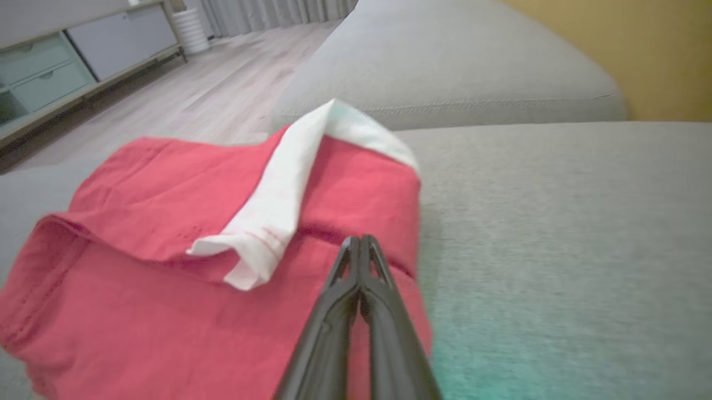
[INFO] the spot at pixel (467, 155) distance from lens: 21.5 cm
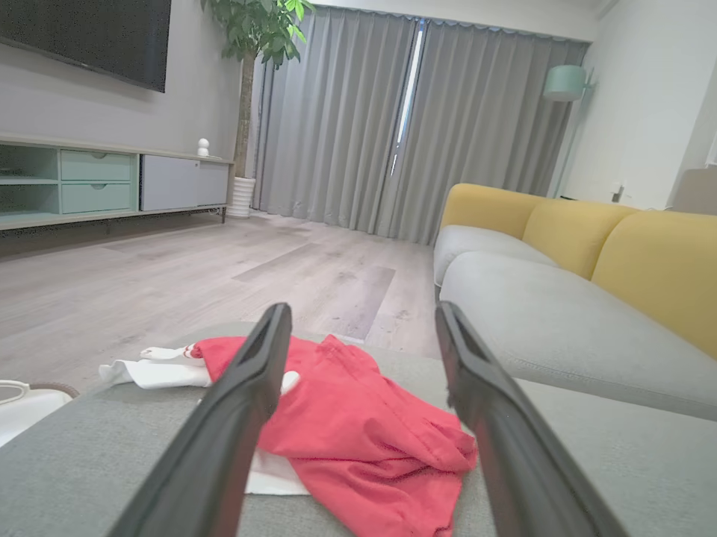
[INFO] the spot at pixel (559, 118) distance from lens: 326.0 cm
